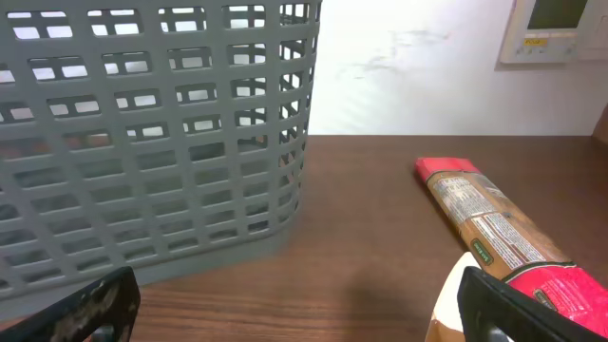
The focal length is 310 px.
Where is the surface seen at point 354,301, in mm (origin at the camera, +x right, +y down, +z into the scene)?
(50, 122, 285)

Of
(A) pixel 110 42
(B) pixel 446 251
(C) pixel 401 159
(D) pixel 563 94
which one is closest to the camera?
(A) pixel 110 42

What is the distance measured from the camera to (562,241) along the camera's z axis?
1.151 ft

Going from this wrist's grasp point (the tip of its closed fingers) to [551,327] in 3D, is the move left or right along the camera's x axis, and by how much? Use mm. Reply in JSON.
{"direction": "right", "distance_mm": 50}

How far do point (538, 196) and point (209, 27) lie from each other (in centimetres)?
47.7

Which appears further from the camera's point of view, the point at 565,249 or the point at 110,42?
the point at 565,249

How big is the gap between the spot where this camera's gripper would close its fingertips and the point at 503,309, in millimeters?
53

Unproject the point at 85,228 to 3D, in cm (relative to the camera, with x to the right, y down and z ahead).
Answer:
(-17.4, 4.7, 24.6)

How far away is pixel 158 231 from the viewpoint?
271 millimetres

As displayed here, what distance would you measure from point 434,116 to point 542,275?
1.295 feet

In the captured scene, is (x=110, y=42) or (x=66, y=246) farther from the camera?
(x=66, y=246)

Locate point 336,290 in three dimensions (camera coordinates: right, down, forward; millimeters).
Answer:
(34, 116, 296)

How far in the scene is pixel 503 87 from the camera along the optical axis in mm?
573

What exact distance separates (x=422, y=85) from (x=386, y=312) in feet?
1.444

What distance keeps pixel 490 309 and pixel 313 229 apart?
0.303m

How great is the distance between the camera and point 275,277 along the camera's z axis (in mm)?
310

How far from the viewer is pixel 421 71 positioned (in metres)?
0.562

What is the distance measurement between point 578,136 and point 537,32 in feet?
0.784

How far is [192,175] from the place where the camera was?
24.6 centimetres

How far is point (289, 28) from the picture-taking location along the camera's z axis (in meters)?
0.205

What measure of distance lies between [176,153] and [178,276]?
148 mm

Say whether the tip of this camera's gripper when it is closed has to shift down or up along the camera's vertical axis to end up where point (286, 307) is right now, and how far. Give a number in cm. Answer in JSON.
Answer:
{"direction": "down", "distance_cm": 9.1}

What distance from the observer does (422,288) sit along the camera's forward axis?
0.976 ft

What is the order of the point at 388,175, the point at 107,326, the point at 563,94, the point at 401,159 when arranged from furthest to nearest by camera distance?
the point at 563,94
the point at 401,159
the point at 388,175
the point at 107,326

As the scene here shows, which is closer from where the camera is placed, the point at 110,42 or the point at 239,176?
the point at 110,42

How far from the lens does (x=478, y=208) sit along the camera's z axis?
35.5 centimetres

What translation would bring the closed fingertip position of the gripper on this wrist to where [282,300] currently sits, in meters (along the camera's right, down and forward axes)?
(-0.017, 0.087, 0.192)
